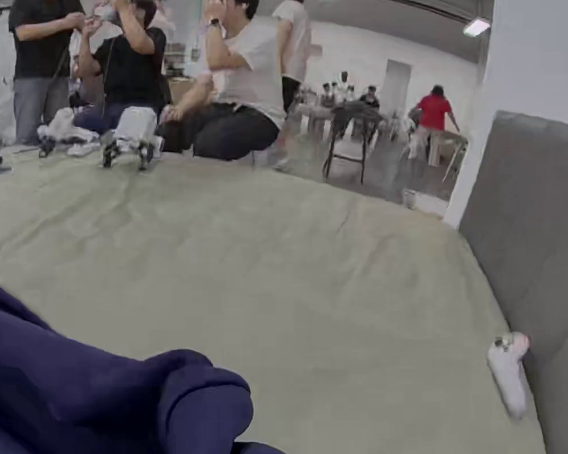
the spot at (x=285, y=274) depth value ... 48.8 cm
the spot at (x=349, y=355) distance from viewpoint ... 35.6 cm
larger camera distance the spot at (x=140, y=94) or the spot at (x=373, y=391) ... the spot at (x=140, y=94)
